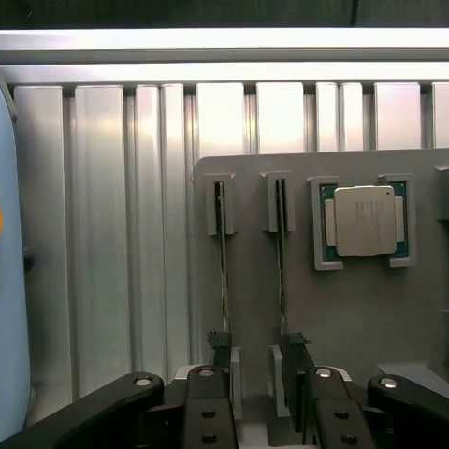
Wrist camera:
| the square silver processor width estimate | 3.7 centimetres |
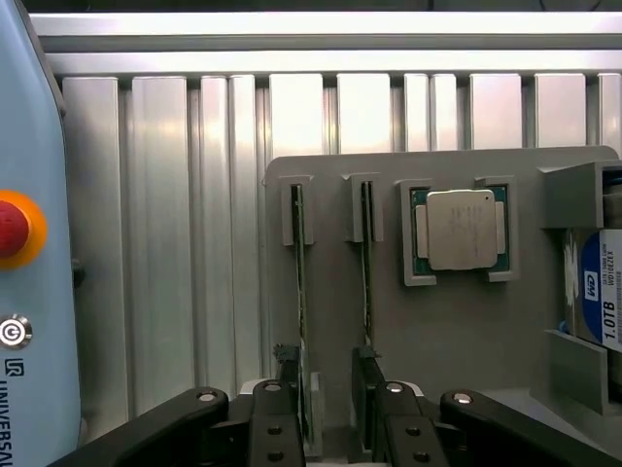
| the square silver processor chip width estimate | 3.8 centimetres |
